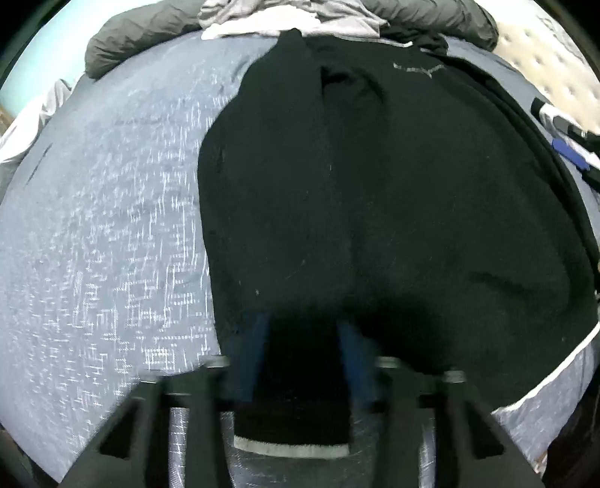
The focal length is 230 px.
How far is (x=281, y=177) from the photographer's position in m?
0.155

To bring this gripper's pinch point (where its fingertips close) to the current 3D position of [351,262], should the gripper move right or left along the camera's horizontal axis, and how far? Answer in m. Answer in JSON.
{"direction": "right", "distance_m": 0.031}

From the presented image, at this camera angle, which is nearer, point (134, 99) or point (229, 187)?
point (229, 187)

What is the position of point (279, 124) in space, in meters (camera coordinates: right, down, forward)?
(-0.018, -0.110, 0.172)

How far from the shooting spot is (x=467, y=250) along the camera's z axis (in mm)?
138

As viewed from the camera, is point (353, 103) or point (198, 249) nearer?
point (198, 249)

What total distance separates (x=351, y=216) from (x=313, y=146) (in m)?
0.065

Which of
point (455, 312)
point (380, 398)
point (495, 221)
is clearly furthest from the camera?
point (495, 221)

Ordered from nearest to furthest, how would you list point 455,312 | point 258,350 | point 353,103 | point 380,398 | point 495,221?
point 380,398 < point 258,350 < point 455,312 < point 495,221 < point 353,103

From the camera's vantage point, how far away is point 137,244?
155mm

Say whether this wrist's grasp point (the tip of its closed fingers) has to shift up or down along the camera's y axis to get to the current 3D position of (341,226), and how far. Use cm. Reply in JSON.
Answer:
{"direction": "up", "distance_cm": 5.3}

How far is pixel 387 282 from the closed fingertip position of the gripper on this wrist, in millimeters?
56

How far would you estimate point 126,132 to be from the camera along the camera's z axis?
21.0 cm

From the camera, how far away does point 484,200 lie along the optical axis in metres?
0.154

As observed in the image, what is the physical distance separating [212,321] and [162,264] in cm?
6.1

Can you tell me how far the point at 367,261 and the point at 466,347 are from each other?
3.53 inches

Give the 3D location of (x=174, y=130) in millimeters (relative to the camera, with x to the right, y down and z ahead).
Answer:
(-139, -137, 200)

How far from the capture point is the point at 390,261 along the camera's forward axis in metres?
0.136

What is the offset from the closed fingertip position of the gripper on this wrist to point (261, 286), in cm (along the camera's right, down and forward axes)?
(-2.2, -1.7, 0.1)

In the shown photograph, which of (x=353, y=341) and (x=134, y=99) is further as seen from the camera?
(x=134, y=99)

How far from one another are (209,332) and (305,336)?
0.204ft

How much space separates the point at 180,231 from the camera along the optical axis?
6.34 inches

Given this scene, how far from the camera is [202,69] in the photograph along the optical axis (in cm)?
27.0

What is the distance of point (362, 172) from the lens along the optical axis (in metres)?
0.165

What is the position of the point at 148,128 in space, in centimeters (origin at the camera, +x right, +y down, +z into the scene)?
(-18.7, -15.6, 20.7)

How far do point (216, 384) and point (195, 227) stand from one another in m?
0.126

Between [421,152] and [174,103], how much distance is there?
303 millimetres
